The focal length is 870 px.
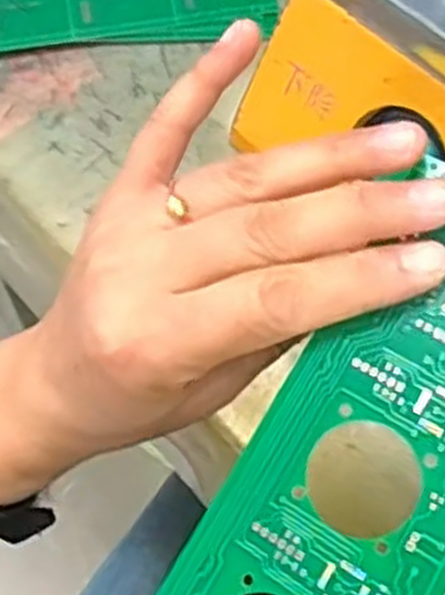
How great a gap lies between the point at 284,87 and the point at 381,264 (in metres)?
0.206

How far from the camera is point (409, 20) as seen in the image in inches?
14.89

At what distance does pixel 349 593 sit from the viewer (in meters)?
0.219

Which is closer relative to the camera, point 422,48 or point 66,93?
point 422,48

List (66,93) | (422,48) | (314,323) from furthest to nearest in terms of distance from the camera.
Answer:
1. (66,93)
2. (422,48)
3. (314,323)

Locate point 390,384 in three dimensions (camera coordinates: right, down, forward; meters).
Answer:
(0.043, 0.022, 0.230)

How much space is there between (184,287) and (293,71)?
20.3 centimetres

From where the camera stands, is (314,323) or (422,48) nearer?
(314,323)

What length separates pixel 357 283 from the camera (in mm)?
227

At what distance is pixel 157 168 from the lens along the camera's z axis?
0.264 meters

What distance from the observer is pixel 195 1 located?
488mm

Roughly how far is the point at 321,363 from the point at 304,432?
19 millimetres

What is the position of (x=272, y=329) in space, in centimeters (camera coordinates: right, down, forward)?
(1.3, 0.8, 22.7)

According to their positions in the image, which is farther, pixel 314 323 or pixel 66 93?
pixel 66 93

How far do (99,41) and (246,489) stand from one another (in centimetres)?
32.7

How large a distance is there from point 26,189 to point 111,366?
0.233 m

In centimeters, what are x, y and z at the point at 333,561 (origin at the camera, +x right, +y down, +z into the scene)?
(2.7, 6.5, 22.2)

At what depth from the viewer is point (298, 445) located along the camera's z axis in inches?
9.07

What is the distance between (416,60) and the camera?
36.7 centimetres

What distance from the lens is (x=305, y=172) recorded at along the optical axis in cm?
23.9

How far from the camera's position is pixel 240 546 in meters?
0.226

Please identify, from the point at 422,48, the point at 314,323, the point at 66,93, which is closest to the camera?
the point at 314,323
